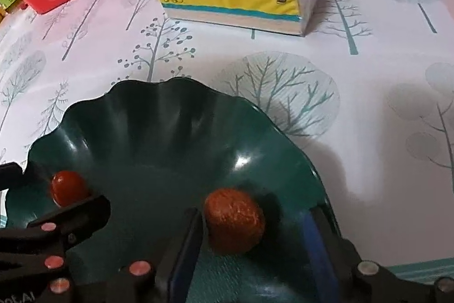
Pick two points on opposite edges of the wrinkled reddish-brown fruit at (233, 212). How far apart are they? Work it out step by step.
Real span ≈ 3.2 cm
Edge pixels: (228, 188), (242, 254)
Span in the image = sqrt((242 - 228)^2 + (254 - 188)^2) = 67 px
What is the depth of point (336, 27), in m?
0.200
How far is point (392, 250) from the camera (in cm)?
12.7
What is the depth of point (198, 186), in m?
0.154
